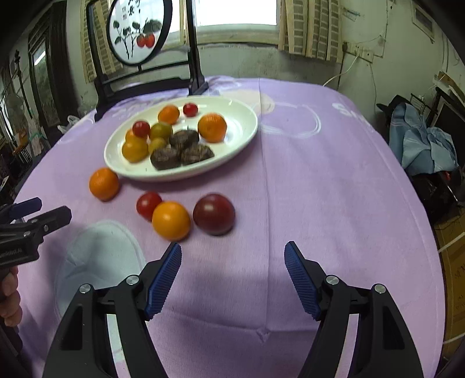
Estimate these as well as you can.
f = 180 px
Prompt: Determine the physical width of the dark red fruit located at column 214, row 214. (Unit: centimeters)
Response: ~4.0 cm

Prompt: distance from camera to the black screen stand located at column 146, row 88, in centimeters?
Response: ~41.3 cm

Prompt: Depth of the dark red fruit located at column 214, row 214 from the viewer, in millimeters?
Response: ~155 mm

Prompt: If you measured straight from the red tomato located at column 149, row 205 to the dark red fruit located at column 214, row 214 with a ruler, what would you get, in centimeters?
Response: ~7.5 cm

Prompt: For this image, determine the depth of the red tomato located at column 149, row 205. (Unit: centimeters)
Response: ~17.4 cm

